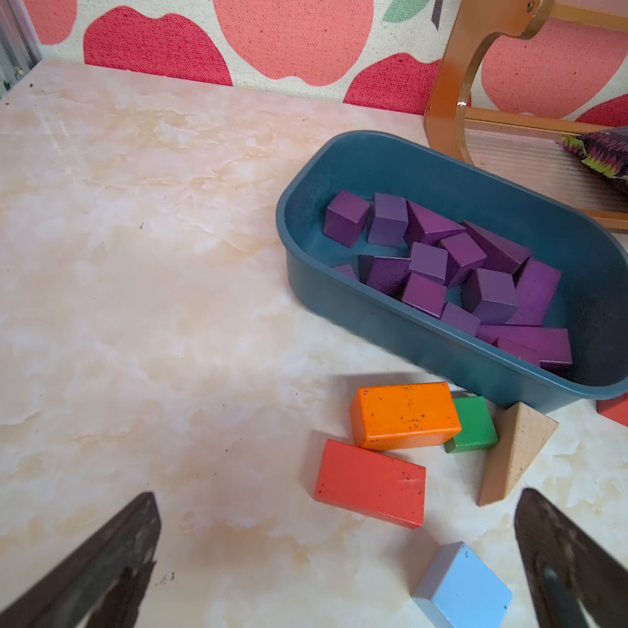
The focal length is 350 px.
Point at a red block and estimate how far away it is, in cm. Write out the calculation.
Pixel: (376, 485)
Opposite edges: (320, 468), (424, 499)
Apparent span = sqrt((424 - 320)**2 + (499 - 468)**2) = 109 px
Actual span ~ 6.0 cm
Distance from the camera = focal length * actual span / apparent span = 350 * 6.0 / 109 = 19.3 cm
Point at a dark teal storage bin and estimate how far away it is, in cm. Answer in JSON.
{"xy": [365, 162], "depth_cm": 30.6}
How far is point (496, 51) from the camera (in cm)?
45.2
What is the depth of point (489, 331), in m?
0.26
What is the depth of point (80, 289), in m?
0.25
